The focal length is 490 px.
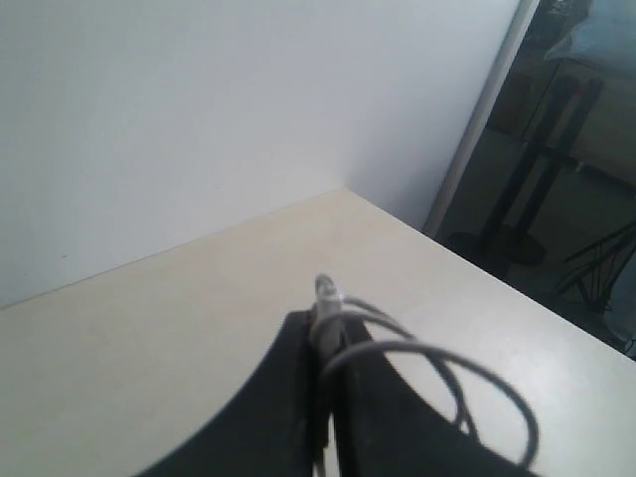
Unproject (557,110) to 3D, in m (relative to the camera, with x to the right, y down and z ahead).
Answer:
(1.027, -0.449, 2.097)

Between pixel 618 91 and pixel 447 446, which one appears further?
pixel 618 91

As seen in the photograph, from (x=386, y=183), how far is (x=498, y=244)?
1.507m

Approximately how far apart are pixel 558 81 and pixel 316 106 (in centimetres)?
170.0

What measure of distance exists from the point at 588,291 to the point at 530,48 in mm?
2068

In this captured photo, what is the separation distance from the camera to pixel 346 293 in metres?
0.682

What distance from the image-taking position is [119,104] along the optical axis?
50.9 centimetres

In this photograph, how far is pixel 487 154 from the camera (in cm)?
362.5

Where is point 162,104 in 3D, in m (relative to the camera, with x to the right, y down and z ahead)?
(-0.172, -0.125, 0.548)

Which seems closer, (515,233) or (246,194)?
(246,194)

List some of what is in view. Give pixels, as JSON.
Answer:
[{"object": "cable", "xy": [427, 348]}]

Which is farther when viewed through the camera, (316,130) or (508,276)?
(508,276)

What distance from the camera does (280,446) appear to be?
2.54 inches

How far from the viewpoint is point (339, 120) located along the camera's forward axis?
84.2cm

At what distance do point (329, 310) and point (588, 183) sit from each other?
12.623 feet

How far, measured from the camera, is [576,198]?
3.311 m

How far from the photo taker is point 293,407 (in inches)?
2.98

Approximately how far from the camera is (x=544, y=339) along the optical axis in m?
0.705
